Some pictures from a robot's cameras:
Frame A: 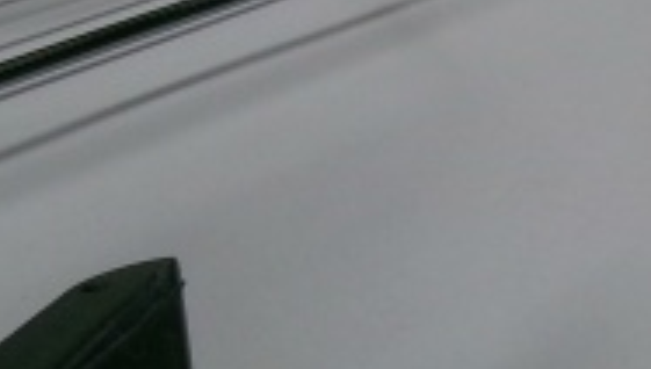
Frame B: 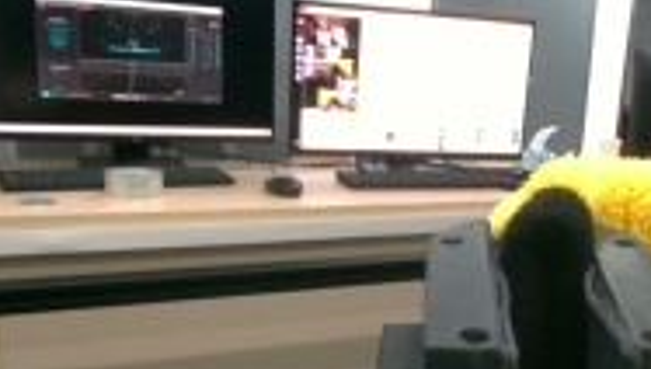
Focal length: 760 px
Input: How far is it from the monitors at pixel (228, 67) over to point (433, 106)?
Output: Approximately 494mm.
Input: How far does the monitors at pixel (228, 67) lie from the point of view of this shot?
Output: Around 1781mm.
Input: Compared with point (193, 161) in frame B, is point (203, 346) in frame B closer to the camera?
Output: yes
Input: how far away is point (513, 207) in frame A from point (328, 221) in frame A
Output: approx 45mm
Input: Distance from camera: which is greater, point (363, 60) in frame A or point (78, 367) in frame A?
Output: Point (363, 60) in frame A is farther.
